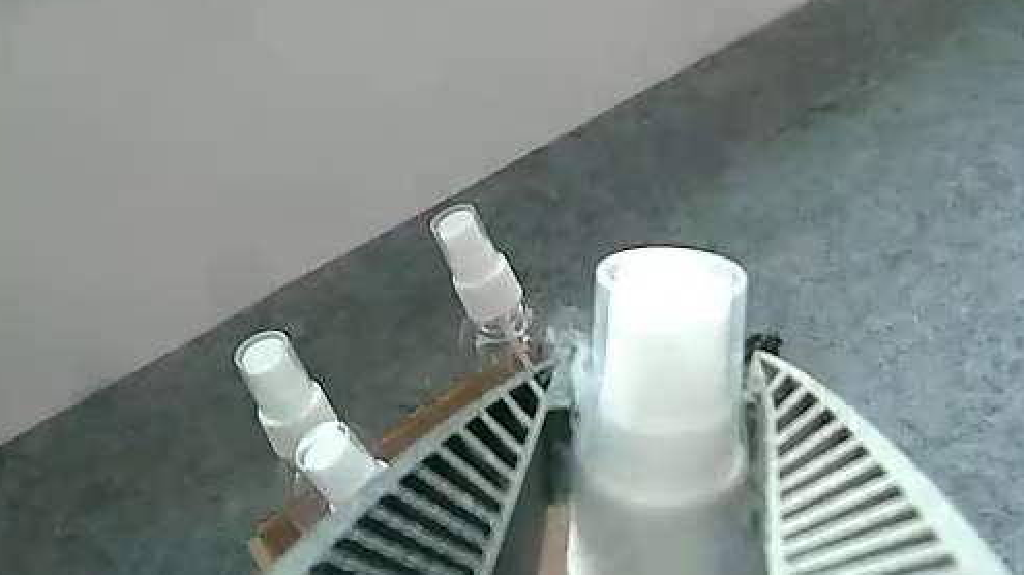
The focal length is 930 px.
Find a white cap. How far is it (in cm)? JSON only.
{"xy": [487, 286], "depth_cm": 34.5}
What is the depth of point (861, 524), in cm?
9.6
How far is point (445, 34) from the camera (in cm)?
50.8
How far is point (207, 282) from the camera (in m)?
0.499
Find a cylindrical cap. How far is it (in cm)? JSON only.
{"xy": [332, 458], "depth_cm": 27.3}
